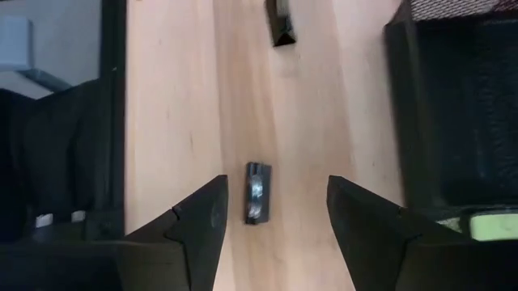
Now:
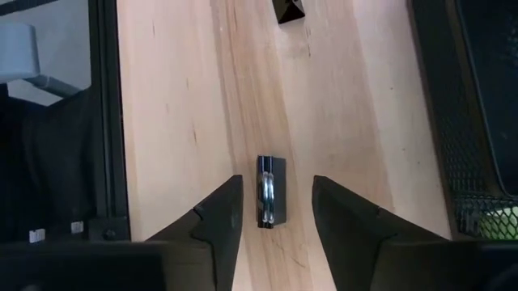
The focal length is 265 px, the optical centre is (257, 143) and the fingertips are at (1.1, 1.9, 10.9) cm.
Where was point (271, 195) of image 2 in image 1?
[258, 196]
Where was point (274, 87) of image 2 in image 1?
[266, 102]
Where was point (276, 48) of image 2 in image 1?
[269, 69]
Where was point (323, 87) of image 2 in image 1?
[308, 105]
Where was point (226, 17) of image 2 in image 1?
[227, 38]
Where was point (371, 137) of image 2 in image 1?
[346, 151]
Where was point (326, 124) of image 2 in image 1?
[309, 137]
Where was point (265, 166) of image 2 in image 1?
[254, 172]
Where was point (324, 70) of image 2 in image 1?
[310, 91]
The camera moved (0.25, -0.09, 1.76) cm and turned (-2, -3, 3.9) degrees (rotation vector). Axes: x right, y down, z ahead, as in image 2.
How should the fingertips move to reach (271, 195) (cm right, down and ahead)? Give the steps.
In image 1: (258, 196)
Lens distortion: small
With the camera's turn undone = (258, 196) rotated by (2, 3, -3.9) degrees = (275, 186)
Shift in y = 186 - 195 = -9 px, too small to triangulate
Depth ~ 12.0 cm
Right of the camera = (x - centre x) * depth / focal length = (271 - 257) * 12.0 / 265 = 0.6 cm
Down from the camera = (y - centre y) * depth / focal length = (195 - 143) * 12.0 / 265 = 2.4 cm
Offset = (right, down, depth) - fingertips = (0.6, 2.4, 12.0) - (1.1, 1.9, 10.9) = (-0.5, 0.5, 1.1) cm
If I closed now, would that point be between the fingertips? maybe
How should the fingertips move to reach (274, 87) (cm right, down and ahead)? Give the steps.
In image 1: (266, 102)
Lens distortion: small
With the camera's turn undone = (266, 102) rotated by (2, 3, -3.9) degrees = (277, 91)
Shift in y = 91 - 87 = 4 px, too small to triangulate
Depth ~ 13.9 cm
Right of the camera = (x - centre x) * depth / focal length = (274 - 257) * 13.9 / 265 = 0.9 cm
Down from the camera = (y - centre y) * depth / focal length = (87 - 143) * 13.9 / 265 = -2.9 cm
Offset = (right, down, depth) - fingertips = (0.9, -2.9, 13.9) - (1.1, 1.9, 10.9) = (-0.2, -4.8, 3.0) cm
If I closed now, would that point be between the fingertips? no
